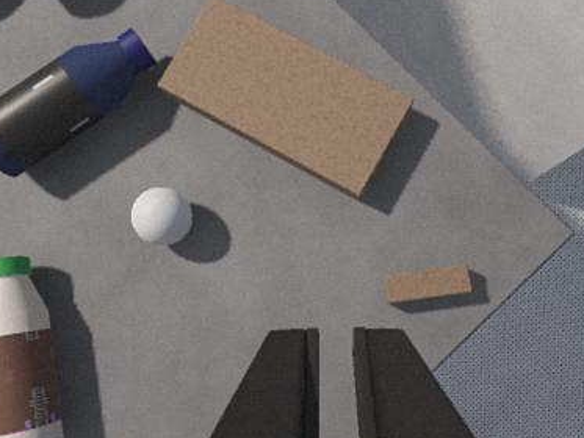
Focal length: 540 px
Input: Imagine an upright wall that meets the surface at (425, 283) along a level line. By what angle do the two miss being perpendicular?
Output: 0°
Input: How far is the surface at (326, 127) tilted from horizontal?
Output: 0°
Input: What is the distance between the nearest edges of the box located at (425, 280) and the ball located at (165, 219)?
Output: 14.7 cm
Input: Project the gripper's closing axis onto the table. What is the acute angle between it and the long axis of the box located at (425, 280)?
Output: 7°
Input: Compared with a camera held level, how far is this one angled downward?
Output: 80°
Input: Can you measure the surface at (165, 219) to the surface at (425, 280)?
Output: 18.9 cm
